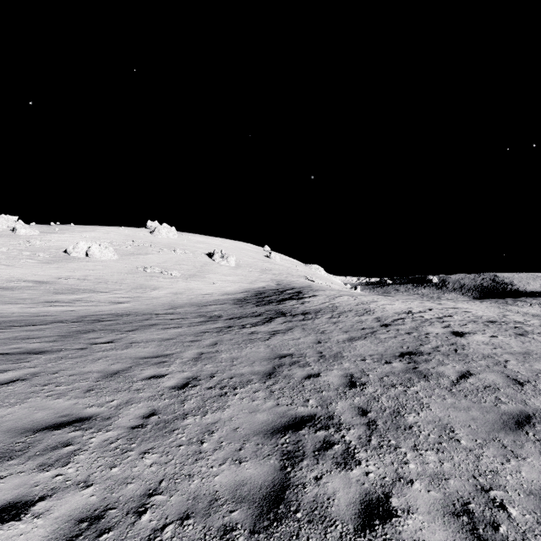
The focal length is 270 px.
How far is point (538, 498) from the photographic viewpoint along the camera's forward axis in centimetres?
325

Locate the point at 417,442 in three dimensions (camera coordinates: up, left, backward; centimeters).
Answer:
(-275, -235, -433)

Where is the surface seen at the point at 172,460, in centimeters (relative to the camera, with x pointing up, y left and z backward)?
(-274, 141, -391)

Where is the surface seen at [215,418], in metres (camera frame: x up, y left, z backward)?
(-2.76, 1.04, -5.07)

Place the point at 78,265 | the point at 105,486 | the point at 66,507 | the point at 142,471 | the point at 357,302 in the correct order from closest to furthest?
1. the point at 66,507
2. the point at 105,486
3. the point at 142,471
4. the point at 357,302
5. the point at 78,265

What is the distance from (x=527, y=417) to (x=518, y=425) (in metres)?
0.51

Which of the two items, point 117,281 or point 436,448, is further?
point 117,281

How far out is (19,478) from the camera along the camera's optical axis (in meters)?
3.51

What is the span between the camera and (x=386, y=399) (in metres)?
5.84

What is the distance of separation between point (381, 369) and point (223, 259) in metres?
54.8

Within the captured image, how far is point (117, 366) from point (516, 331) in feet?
55.8

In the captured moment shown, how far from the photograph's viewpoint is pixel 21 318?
1538cm

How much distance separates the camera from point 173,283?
38.7m

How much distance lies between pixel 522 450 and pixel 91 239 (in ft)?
219

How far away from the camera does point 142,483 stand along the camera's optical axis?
11.4ft

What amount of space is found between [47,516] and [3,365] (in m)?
6.75

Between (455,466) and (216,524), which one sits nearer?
(216,524)

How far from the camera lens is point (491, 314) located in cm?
1908

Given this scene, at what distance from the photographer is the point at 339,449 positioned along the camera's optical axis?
13.6 feet

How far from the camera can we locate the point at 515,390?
20.3 ft

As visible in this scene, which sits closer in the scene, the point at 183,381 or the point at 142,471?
the point at 142,471

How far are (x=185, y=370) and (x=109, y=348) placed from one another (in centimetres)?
385

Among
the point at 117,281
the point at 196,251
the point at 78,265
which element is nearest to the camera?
the point at 117,281
